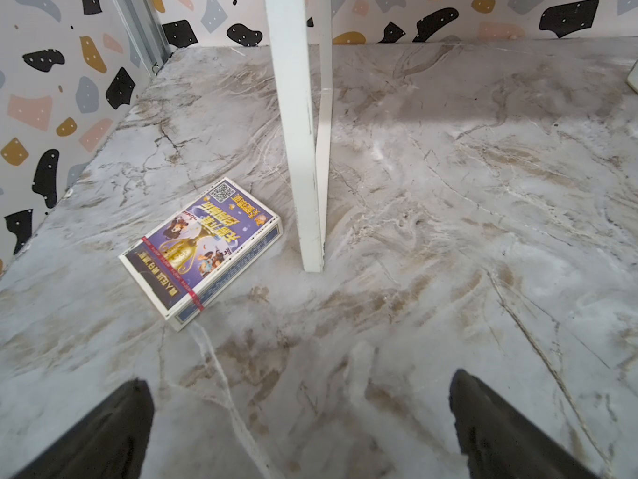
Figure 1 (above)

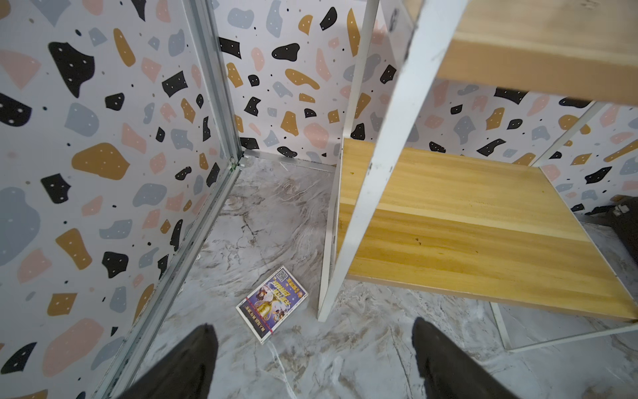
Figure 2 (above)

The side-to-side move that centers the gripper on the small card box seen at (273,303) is 6.1 centimeters to the left.
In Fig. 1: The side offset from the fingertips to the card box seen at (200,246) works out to 6.3 centimeters to the left.
